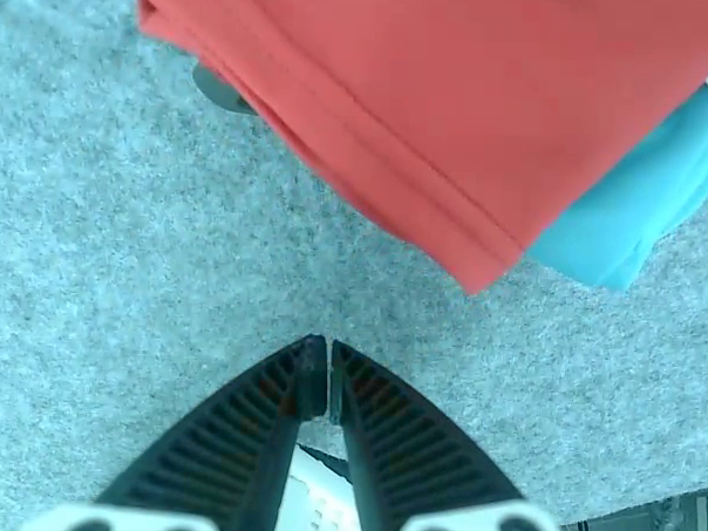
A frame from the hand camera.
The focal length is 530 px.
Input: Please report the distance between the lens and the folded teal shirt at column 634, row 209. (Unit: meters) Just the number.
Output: 0.135
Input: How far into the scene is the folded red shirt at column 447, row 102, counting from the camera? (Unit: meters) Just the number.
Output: 0.124
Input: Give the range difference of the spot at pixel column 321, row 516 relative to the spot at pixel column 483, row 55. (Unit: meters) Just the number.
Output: 0.140
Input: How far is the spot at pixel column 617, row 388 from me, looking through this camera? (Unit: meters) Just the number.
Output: 0.241
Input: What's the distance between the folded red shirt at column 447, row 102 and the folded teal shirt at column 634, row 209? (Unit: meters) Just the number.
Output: 0.057
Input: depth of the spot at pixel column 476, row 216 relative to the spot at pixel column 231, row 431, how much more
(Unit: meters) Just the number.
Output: 0.030
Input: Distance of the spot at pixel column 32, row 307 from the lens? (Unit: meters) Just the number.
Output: 0.237
